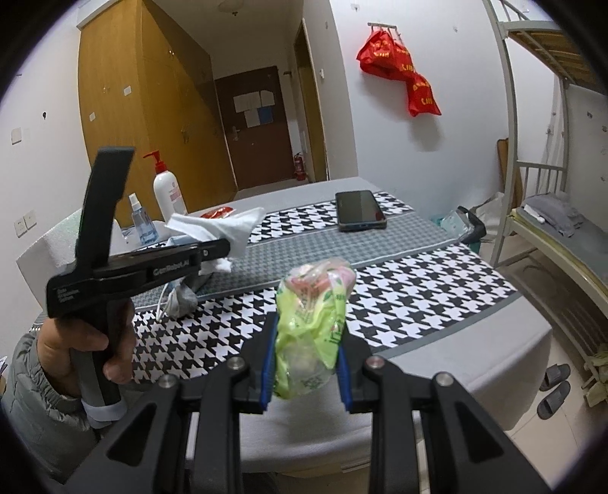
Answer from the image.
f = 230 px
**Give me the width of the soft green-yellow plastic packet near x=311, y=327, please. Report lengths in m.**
0.029m

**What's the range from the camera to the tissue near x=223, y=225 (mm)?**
228mm

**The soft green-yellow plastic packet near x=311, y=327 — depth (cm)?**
9.7cm

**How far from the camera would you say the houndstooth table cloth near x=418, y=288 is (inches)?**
8.9in

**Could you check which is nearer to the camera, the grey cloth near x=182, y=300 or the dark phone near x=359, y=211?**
the grey cloth

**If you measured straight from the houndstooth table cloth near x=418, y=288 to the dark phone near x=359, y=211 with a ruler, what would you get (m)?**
0.193m

